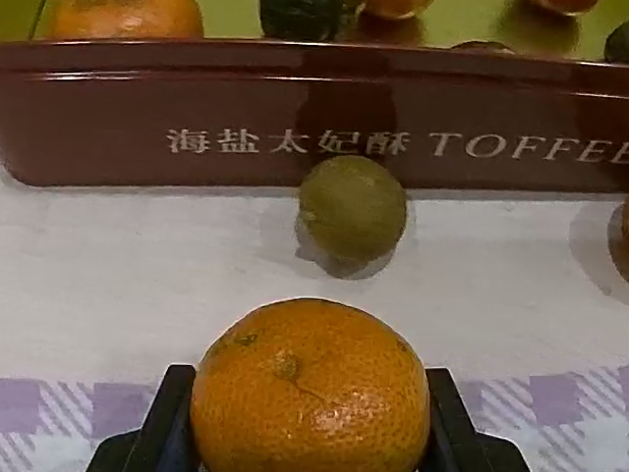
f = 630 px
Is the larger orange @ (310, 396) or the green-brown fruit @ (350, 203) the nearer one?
The larger orange.
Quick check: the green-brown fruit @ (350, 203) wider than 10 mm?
Yep.
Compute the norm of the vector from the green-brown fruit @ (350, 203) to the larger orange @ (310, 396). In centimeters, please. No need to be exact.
5 cm.
